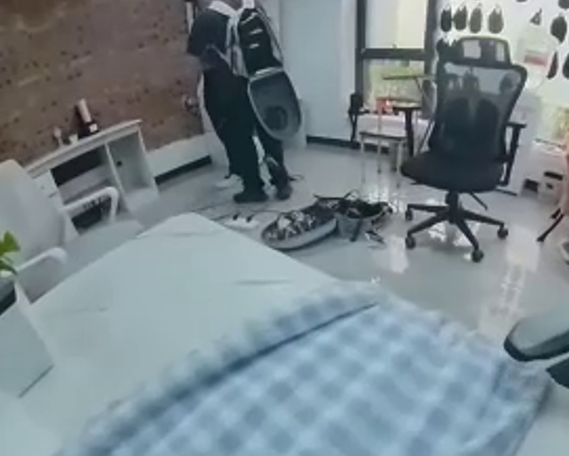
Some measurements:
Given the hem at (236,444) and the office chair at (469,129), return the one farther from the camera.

The office chair

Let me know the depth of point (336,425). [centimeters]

14.5 cm

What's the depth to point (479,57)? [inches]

63.3 in

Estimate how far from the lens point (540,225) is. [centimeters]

178.3 cm

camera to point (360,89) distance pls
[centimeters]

395.3 cm

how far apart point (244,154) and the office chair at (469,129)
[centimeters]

163.6 cm

